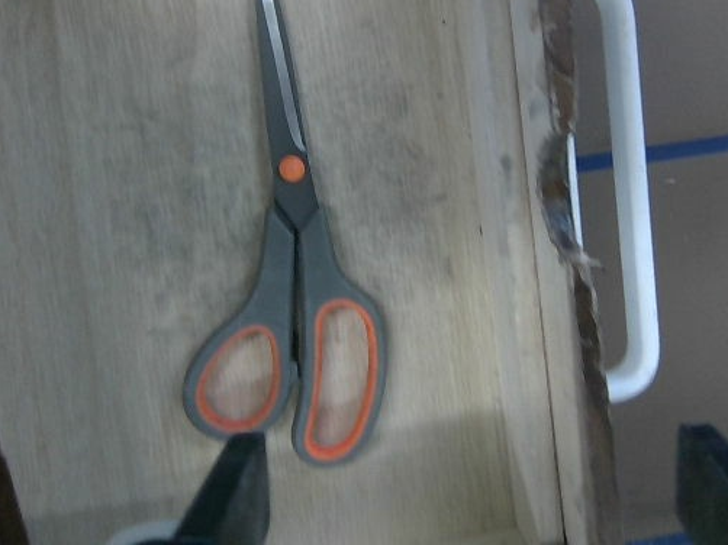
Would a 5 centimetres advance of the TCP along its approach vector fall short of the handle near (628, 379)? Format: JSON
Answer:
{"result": true}
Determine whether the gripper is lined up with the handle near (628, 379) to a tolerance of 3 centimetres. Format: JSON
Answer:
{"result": false}
